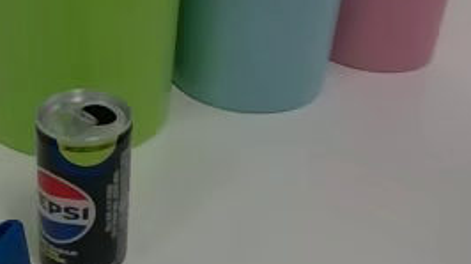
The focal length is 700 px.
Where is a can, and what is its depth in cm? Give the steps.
Position in the image: (84, 186)
Opposite edges: (38, 187), (130, 187)
Size in pixels = 130 − 38 = 92 px
Actual size ≈ 5.0 cm
Depth = focal length × actual size ÷ size in pixels = 700 × 5.0 ÷ 92 = 38.0 cm
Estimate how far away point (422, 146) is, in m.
0.593
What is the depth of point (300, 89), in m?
0.616
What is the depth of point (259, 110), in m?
0.609
